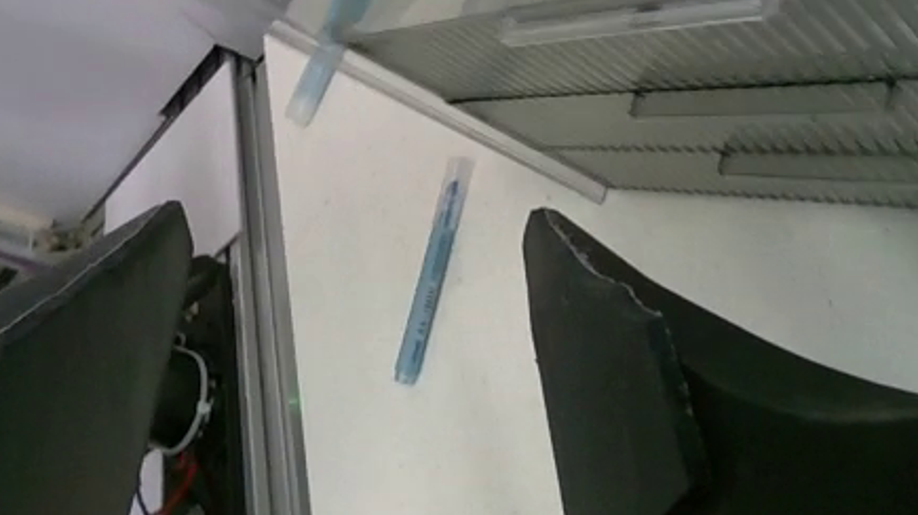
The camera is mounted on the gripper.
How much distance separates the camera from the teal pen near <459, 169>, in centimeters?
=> About 44.9 centimetres
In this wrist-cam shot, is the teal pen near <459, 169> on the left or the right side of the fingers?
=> Right
